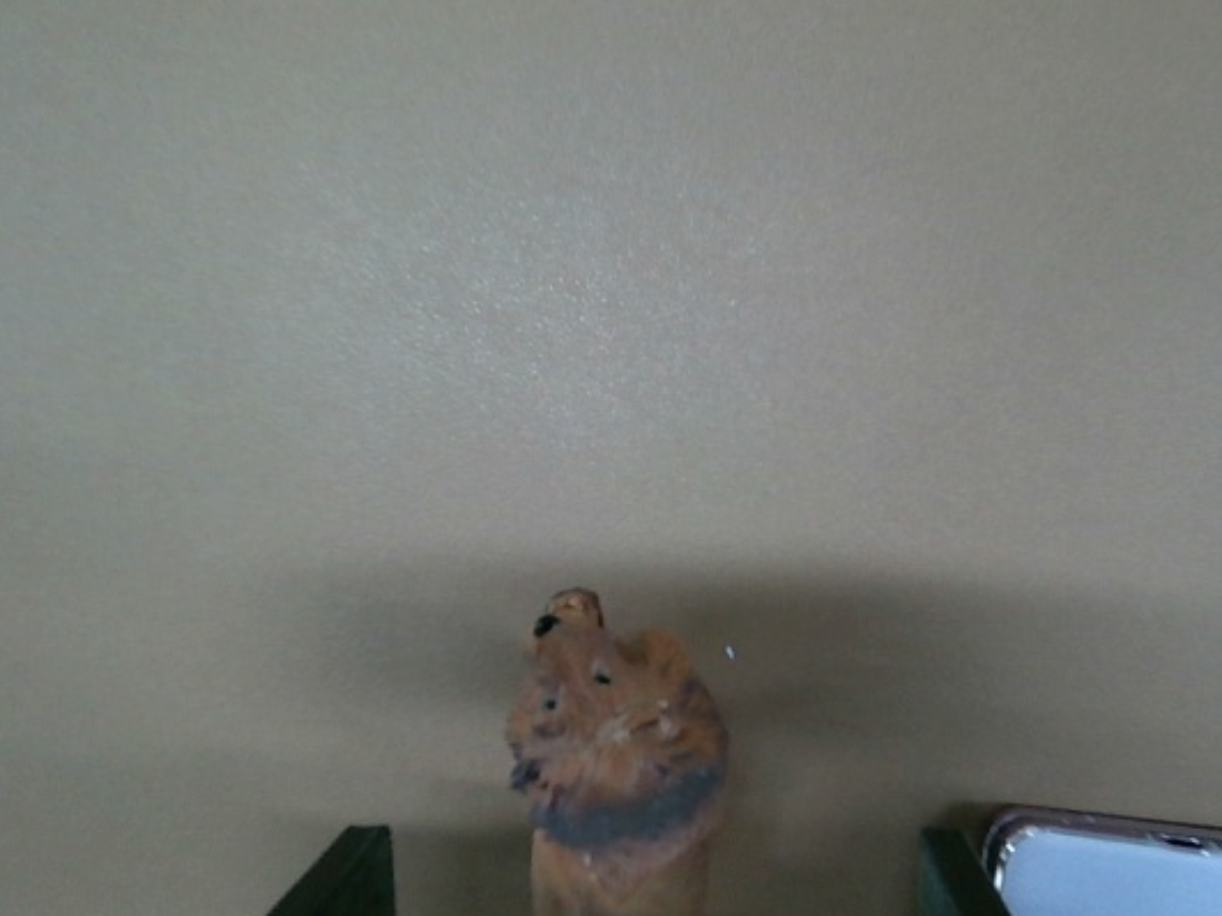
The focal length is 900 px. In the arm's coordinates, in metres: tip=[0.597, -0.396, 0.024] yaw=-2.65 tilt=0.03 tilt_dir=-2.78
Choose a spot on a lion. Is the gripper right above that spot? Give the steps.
Lion: at (617, 834)
Spot straight below the gripper: (657, 849)
Error right in the image ≈ -0.004 m
Error up in the image ≈ 0.017 m
Image right, in the arm's axes = (cos(yaw), sin(yaw)) = (cos(-2.65), sin(-2.65)) = (-0.882, -0.472)
Image up, in the arm's axes = (-sin(yaw), cos(yaw)) = (0.472, -0.882)
Move = error right * image right + error up * image up = -0.004 * (-0.882, -0.472) + 0.017 * (0.472, -0.882) = (0.012, -0.013) m
Goal = tip + move = (0.597, -0.396) + (0.012, -0.013) = (0.609, -0.409) m
Length of the move = sqrt(0.012^2 + (-0.013)^2) = 0.018 m
Lined up (within 0.02 m)? 0.018 < 0.02, so yes
